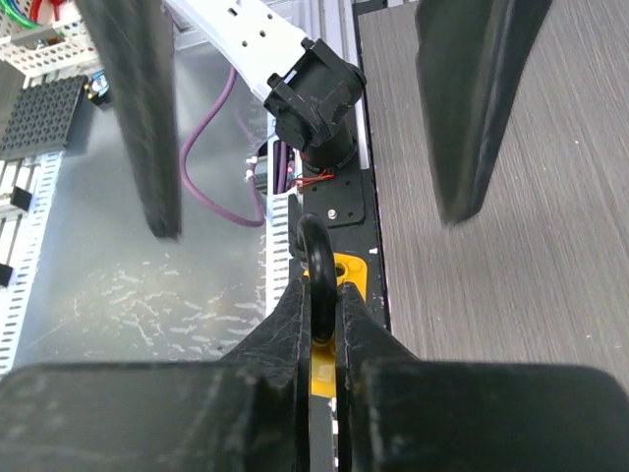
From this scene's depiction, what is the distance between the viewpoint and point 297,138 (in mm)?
409

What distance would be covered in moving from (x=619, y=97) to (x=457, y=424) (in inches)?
21.23

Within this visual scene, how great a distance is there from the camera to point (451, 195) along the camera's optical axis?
0.11 meters

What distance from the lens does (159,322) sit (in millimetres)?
495

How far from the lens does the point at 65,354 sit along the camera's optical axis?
0.52 meters

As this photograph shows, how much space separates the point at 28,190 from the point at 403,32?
1.938 feet

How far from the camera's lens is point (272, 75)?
37.7 cm

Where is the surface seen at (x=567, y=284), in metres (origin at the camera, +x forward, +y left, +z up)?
(0.384, -0.237, -0.046)

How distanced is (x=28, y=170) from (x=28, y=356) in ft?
0.98

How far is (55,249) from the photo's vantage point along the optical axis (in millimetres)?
591

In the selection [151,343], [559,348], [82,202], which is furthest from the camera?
[82,202]

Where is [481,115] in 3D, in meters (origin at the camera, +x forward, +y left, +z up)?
(0.097, -0.039, 0.028)

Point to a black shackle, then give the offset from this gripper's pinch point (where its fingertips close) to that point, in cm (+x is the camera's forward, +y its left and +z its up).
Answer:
(314, 246), offset (-2.2, 0.4, 1.4)

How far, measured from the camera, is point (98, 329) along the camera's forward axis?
51.7cm

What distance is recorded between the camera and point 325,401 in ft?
1.33

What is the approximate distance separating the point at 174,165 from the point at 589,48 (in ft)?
1.80

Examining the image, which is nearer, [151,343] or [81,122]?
[151,343]

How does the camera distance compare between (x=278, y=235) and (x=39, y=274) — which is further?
(x=39, y=274)
